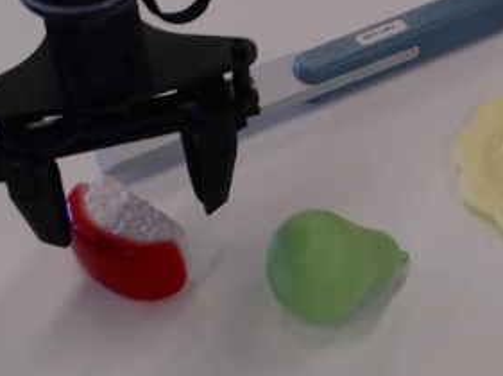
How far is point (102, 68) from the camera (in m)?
0.35
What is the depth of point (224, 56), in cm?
37.1
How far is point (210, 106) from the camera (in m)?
0.38
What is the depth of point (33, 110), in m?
0.35
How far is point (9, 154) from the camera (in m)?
0.36
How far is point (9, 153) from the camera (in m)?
0.36
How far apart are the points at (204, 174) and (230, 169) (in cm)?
1.0
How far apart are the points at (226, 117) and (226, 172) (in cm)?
2.8
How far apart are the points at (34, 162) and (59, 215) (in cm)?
3.0
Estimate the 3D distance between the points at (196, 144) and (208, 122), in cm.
1.5
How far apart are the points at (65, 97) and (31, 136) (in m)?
0.03
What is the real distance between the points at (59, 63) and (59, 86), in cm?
2.2
